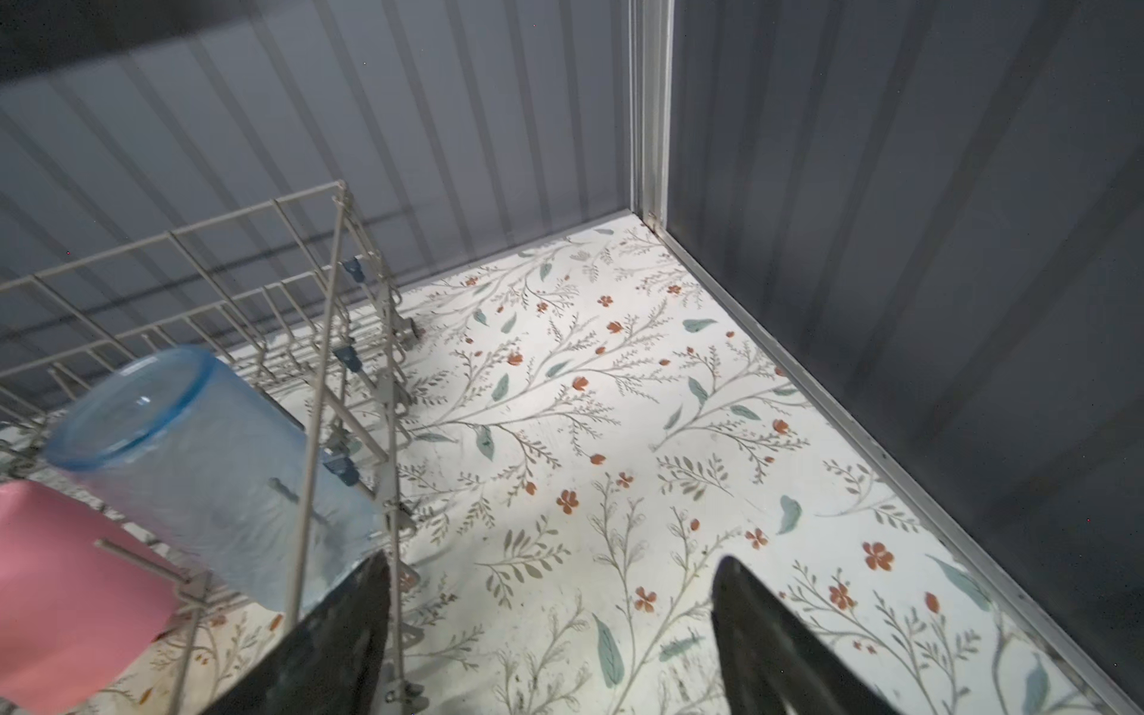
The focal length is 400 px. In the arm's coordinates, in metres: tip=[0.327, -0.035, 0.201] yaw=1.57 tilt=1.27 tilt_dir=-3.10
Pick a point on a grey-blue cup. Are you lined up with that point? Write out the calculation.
Grey-blue cup: pixel (204, 457)
Spot straight below the gripper: (600, 699)
Offset right in the image ~ -0.157 m
Offset up in the image ~ 0.065 m
Image right, in the arm's axes = (cos(yaw), sin(yaw)) = (cos(1.57), sin(1.57)) = (0.001, 1.000)
Image up, in the arm's axes = (-sin(yaw), cos(yaw)) = (-1.000, 0.001)
Move = offset right * image right + offset up * image up = -0.157 * (0.001, 1.000) + 0.065 * (-1.000, 0.001) = (-0.065, -0.157) m
Goal = tip + move = (0.327, -0.035) + (-0.065, -0.157) = (0.262, -0.192) m
Length of the move = sqrt((-0.065)**2 + (-0.157)**2) = 0.170 m
Lined up (within 0.02 m)? 0.170 >= 0.02, so no
